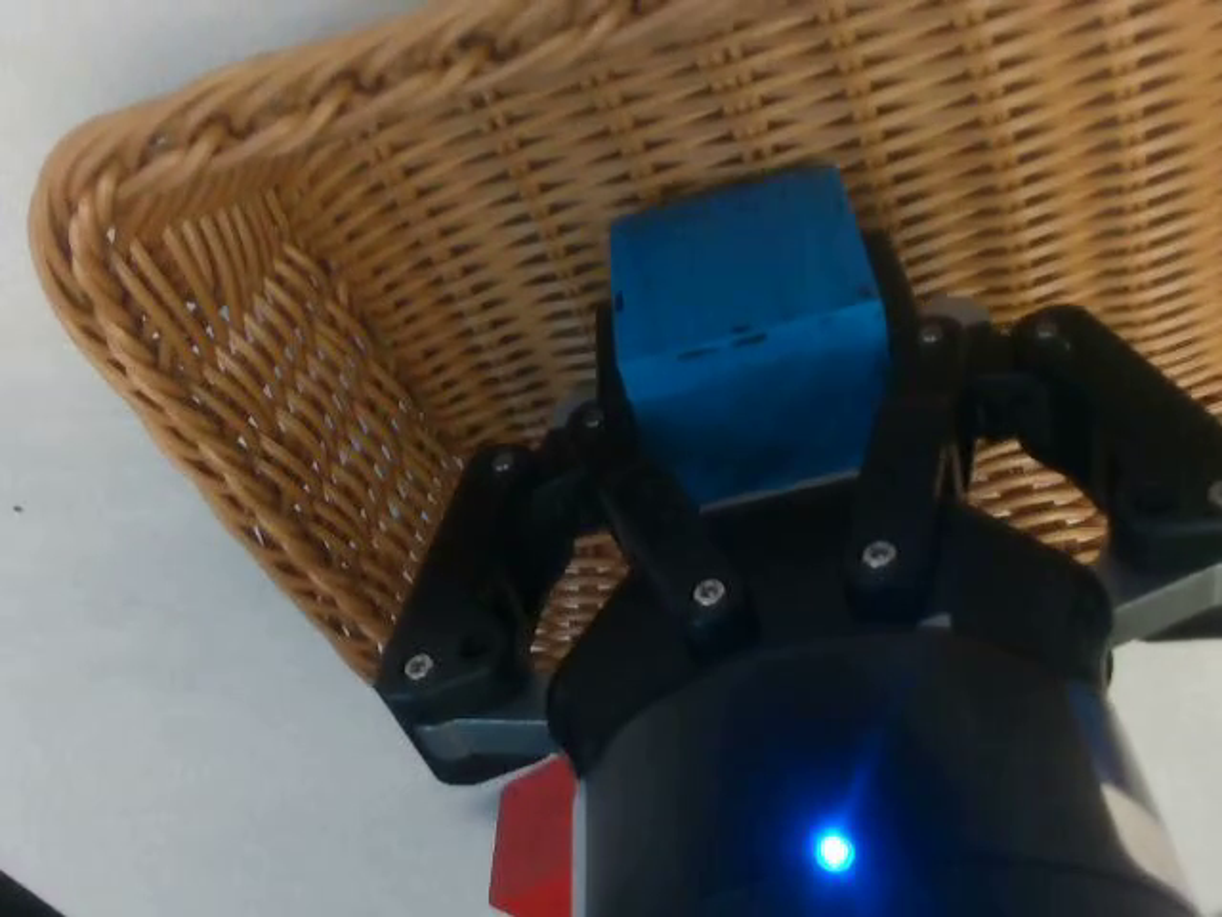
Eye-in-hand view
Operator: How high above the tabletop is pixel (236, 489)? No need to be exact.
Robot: 3 inches
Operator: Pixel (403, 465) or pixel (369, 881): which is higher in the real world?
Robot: Pixel (403, 465)
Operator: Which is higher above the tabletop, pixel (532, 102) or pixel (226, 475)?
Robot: Pixel (226, 475)
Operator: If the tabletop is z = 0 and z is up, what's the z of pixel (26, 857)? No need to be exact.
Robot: 0 inches
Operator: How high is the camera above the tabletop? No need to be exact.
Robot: 10 inches
